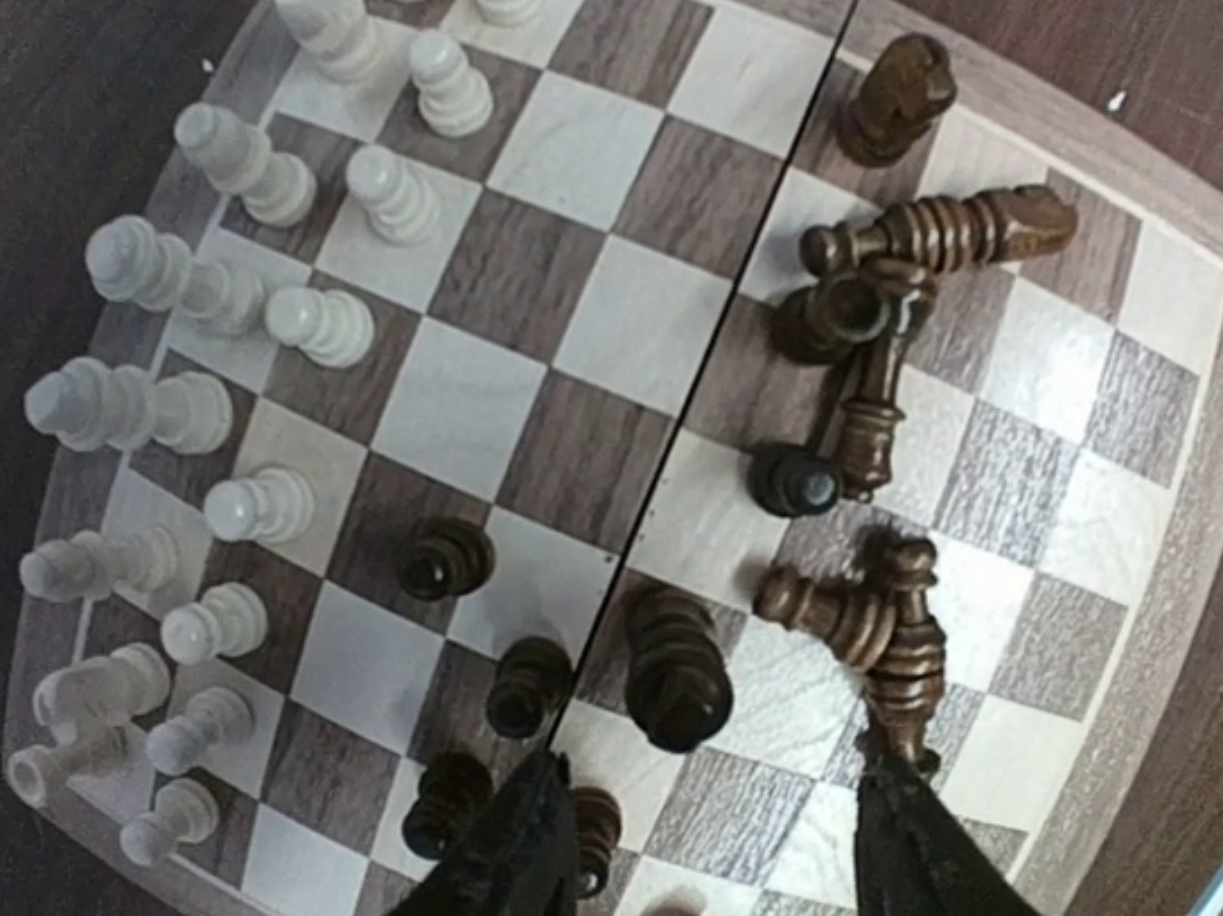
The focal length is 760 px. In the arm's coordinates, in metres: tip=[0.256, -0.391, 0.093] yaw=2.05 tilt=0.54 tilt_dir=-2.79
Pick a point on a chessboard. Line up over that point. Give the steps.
Chessboard: at (569, 384)
Where the gripper would land: (695, 680)
Gap right in the image ~ -0.026 m
Gap up in the image ~ 0.062 m
Image right, in the arm's axes = (cos(yaw), sin(yaw)) = (cos(2.05), sin(2.05)) = (-0.461, 0.887)
Image up, in the arm's axes = (-sin(yaw), cos(yaw)) = (-0.887, -0.461)
Move = gap right * image right + gap up * image up = -0.026 * (-0.461, 0.887) + 0.062 * (-0.887, -0.461) = (-0.043, -0.052) m
New position = tip + move = (0.256, -0.391) + (-0.043, -0.052) = (0.213, -0.443) m
Length of the move = sqrt((-0.043)**2 + (-0.052)**2) = 0.067 m
Lined up to begin with (within 0.02 m)? 0.067 >= 0.02, so no
